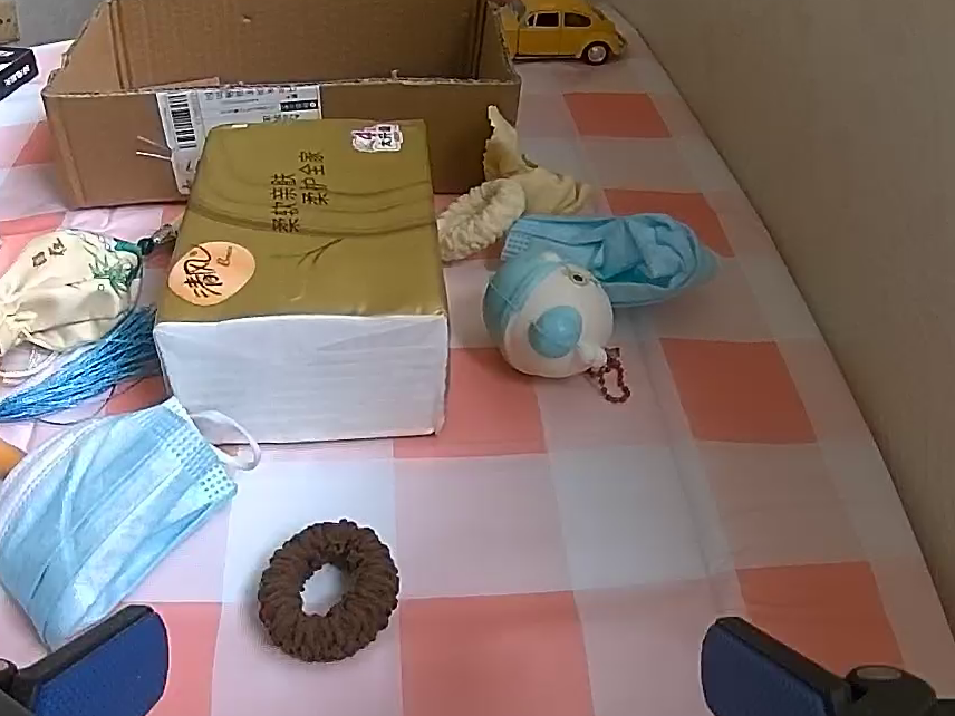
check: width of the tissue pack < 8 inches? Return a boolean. True
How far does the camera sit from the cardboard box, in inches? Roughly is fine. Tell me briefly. About 14 inches from the camera.
